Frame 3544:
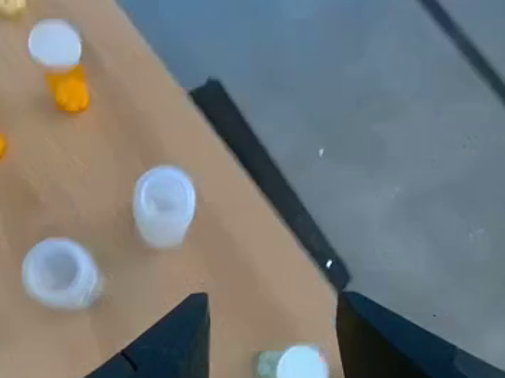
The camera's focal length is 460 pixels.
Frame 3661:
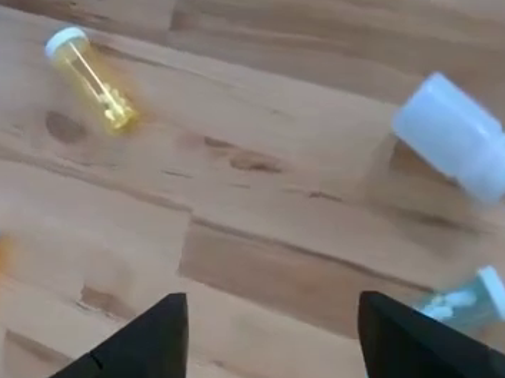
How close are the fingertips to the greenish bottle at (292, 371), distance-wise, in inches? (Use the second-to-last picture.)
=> Approximately 5.0 inches.
